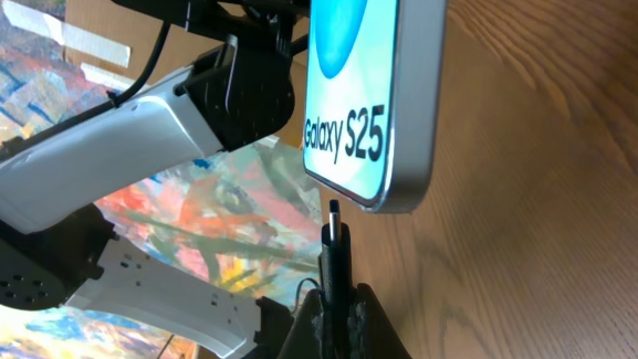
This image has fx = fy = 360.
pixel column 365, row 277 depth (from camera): 542 mm
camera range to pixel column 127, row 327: 1453 mm
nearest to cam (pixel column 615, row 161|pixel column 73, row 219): Pixel column 615, row 161
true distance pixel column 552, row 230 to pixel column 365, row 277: 294 mm
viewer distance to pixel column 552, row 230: 300 mm
